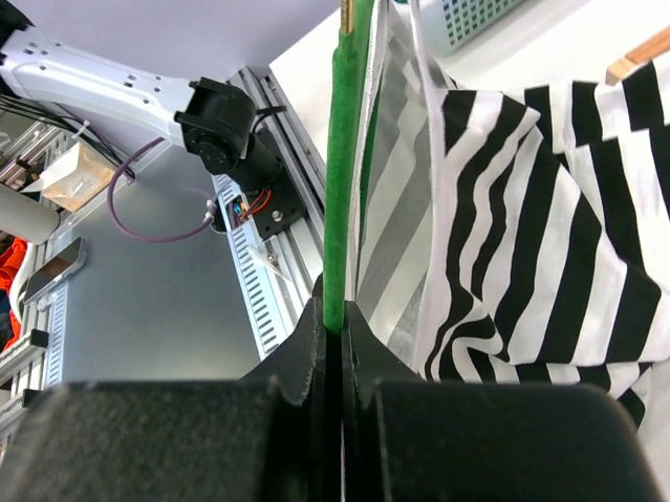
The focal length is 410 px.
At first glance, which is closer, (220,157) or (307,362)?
(307,362)

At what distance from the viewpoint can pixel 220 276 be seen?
53.7 cm

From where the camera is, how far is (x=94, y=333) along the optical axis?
61.7cm

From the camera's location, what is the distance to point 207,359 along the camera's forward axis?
1.585 feet

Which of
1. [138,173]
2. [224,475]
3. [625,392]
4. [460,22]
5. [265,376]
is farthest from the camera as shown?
[138,173]

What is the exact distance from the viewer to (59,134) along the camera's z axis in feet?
3.59

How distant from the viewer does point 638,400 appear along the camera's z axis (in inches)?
10.66

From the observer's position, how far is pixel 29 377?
25.60 inches

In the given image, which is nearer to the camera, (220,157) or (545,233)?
(545,233)

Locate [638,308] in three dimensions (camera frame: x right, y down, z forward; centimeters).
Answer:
(20.1, 3.8, 26.8)

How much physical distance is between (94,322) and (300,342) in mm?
648

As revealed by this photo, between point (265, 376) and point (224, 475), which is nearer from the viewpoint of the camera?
point (224, 475)

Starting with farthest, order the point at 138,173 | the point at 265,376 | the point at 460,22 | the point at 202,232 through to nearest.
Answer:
the point at 138,173 → the point at 202,232 → the point at 460,22 → the point at 265,376

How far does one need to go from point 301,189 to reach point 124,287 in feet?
1.08

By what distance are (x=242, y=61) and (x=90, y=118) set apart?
28.6 centimetres

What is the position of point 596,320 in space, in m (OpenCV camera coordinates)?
(0.179, 0.047, 0.276)

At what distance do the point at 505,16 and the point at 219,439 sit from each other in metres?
0.60

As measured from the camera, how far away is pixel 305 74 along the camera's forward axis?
0.66 m

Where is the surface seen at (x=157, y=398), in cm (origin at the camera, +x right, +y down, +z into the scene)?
(-1.5, 1.2, 3.3)

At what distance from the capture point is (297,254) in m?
0.49

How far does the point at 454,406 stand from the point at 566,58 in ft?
1.67

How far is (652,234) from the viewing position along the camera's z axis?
0.925ft

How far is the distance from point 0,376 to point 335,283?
0.82 m
